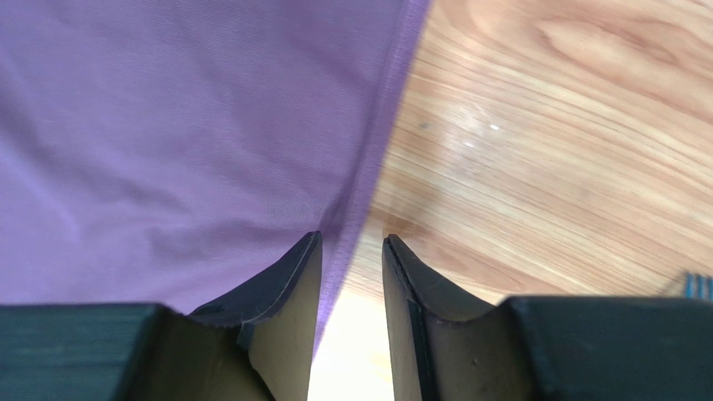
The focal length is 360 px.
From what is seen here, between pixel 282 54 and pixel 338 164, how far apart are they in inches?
1.79

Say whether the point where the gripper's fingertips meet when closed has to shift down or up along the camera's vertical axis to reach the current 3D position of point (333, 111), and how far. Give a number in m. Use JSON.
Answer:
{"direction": "up", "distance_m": 0.050}

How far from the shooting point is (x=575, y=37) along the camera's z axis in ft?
0.387

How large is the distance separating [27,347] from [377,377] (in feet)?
0.610

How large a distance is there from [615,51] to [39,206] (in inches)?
9.73

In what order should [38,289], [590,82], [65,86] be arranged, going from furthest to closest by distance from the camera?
[38,289]
[65,86]
[590,82]

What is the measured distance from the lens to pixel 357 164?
0.473 feet

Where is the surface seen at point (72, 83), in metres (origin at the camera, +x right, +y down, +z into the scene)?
(-0.112, -0.047, 0.142)

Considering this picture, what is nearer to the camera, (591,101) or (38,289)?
(591,101)

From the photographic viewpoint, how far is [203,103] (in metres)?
0.140

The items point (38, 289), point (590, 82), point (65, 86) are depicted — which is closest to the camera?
point (590, 82)

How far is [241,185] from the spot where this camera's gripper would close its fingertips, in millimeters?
52

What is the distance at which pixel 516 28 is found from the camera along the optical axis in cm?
11.9

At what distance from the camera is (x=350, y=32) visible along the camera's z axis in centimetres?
12.4

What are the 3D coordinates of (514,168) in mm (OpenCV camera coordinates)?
(63, -12, 138)

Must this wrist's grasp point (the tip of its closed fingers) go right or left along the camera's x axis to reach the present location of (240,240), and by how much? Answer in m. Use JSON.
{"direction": "left", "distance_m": 0.050}

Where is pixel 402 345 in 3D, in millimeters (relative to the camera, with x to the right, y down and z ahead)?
(11, 32, 78)

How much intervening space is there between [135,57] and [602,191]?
18.7 cm

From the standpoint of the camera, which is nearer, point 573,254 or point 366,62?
point 366,62

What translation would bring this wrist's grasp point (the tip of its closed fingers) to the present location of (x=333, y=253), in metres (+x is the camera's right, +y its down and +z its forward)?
(-0.008, 0.007, 0.013)

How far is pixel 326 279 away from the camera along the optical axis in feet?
0.555

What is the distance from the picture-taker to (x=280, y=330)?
0.218ft

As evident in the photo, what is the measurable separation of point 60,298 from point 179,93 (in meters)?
0.143

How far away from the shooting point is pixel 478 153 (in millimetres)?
137

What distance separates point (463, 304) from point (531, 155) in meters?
0.084

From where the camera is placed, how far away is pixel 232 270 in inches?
6.76

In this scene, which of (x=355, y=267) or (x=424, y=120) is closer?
(x=424, y=120)
